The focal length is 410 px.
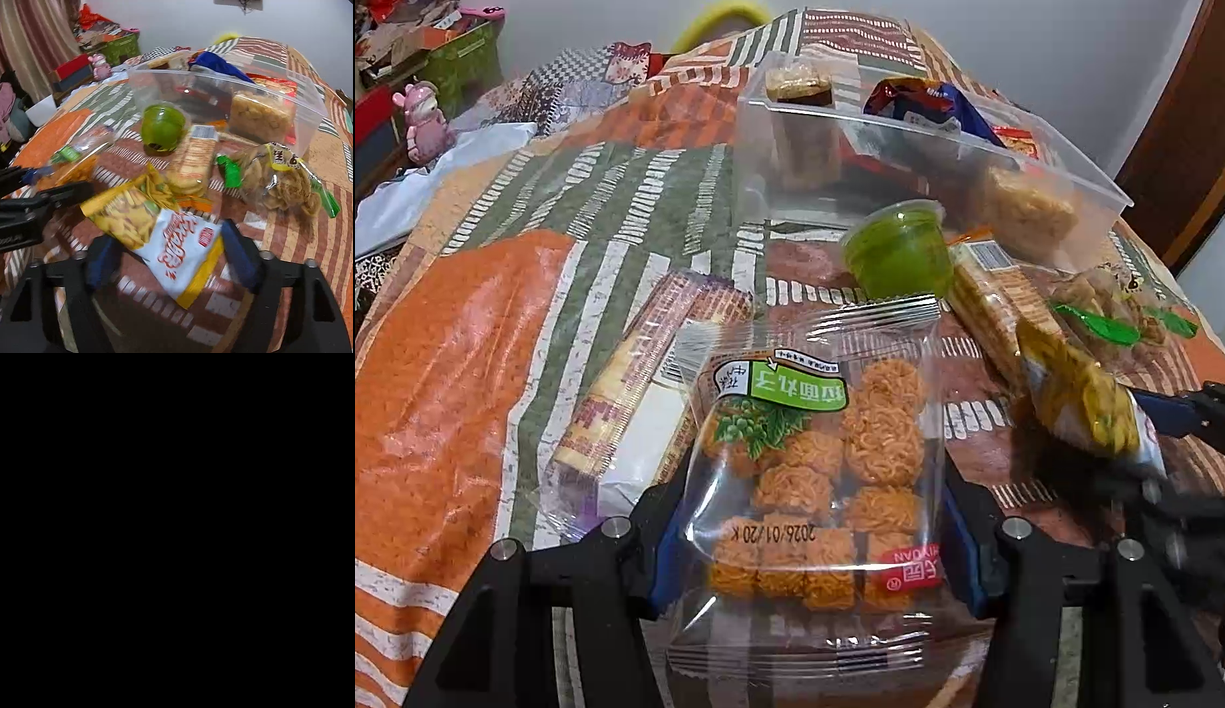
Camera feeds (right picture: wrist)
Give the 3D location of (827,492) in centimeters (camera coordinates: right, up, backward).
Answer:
(0.8, -3.3, -9.4)

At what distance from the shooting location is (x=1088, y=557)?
6.1cm

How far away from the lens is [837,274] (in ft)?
0.659

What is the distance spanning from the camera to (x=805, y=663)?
0.078 metres

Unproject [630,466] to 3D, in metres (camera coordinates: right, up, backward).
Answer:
(-0.049, -0.034, -0.116)

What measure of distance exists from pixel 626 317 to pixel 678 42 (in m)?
1.585

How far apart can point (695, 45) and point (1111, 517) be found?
1.709m

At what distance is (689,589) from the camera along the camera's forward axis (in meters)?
0.083

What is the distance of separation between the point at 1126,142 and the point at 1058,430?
2.548 m

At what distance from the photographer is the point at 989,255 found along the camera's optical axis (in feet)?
0.619

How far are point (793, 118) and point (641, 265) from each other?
0.105 m

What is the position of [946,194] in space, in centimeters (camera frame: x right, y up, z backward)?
(8.7, 9.0, -20.6)

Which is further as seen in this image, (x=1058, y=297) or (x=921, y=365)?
(x=1058, y=297)

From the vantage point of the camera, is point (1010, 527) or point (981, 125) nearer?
point (1010, 527)

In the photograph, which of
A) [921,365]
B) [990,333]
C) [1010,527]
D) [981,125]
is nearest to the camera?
[1010,527]

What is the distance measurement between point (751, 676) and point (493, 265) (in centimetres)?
21.8

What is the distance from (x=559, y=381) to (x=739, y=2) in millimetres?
1595

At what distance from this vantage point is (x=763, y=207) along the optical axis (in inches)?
8.68

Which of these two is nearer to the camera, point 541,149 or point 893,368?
point 893,368

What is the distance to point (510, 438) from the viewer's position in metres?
0.134

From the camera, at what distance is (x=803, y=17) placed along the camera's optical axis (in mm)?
528

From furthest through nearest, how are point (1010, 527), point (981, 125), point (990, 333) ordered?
point (981, 125) → point (990, 333) → point (1010, 527)

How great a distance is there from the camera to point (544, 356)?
0.157 meters
